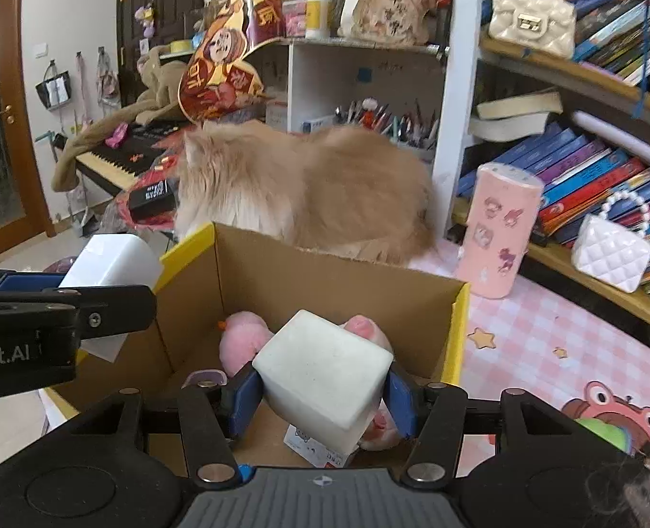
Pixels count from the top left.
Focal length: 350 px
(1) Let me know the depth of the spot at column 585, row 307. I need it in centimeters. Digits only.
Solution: 45.2
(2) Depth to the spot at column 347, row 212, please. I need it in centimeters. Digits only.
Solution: 47.5
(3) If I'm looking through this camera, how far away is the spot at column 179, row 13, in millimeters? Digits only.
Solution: 1280
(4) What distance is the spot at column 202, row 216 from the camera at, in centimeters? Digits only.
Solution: 39.6
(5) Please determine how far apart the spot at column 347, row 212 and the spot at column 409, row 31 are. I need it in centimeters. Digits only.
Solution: 33.5
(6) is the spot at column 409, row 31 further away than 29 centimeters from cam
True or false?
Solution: true
